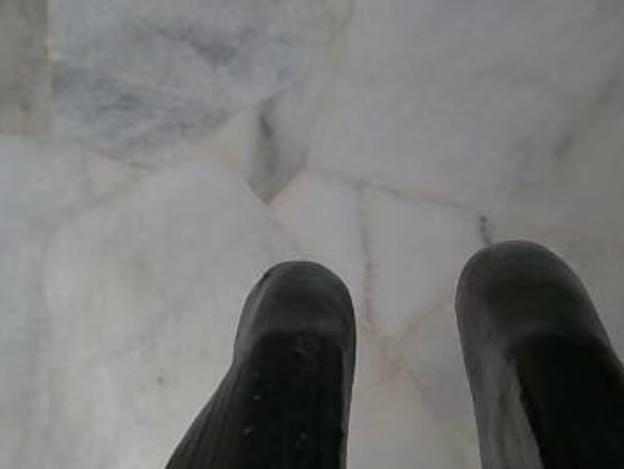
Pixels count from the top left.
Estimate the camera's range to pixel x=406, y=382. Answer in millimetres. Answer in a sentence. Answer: Pixel x=406, y=382 has a depth from the camera of 679 millimeters.
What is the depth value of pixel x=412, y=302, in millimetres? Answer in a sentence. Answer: The depth of pixel x=412, y=302 is 702 millimeters.
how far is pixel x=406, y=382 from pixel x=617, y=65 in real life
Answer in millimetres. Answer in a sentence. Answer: Pixel x=617, y=65 and pixel x=406, y=382 are 436 millimeters apart.
